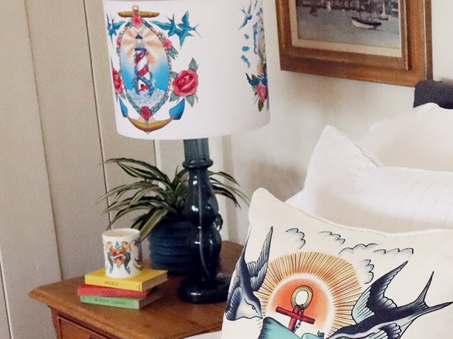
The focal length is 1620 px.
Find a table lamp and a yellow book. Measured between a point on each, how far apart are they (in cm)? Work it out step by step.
Table lamp: pixel (190, 92), depth ≈ 249.3 cm
Yellow book: pixel (127, 283), depth ≈ 266.6 cm
Gap across the image ≈ 31.1 cm
Depth gap = 266.6 − 249.3 = 17.3 cm
Total distance = √(gap across the image² + depth gap²) = √(31.1² + 17.3²) = 35.6 cm
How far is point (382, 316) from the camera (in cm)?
185.7
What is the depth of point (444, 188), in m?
2.032
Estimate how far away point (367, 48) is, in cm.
267.3
